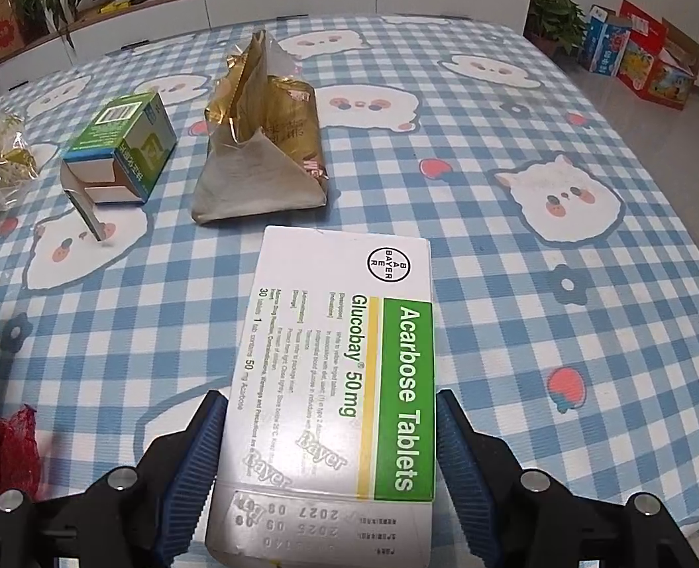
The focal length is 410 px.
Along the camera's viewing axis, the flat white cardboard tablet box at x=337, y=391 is 4.5 inches out.
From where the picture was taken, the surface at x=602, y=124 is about 12.9 inches away.
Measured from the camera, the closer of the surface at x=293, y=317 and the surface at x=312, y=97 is the surface at x=293, y=317.
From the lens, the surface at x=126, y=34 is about 42.6 inches away.
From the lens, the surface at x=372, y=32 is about 16.8 inches away.
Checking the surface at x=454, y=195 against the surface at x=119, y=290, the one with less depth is the surface at x=119, y=290.
